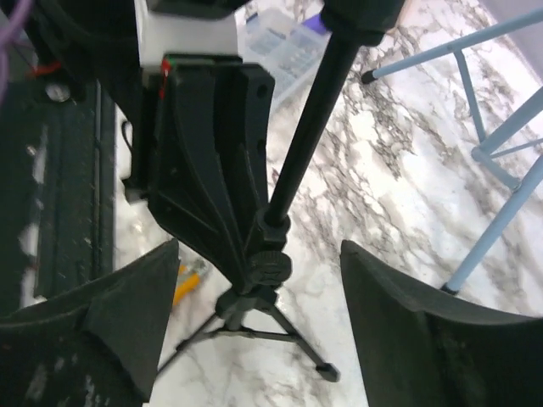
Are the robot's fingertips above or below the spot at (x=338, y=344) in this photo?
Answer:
Above.
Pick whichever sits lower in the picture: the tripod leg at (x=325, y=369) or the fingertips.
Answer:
The tripod leg at (x=325, y=369).
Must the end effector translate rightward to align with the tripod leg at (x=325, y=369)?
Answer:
Yes.
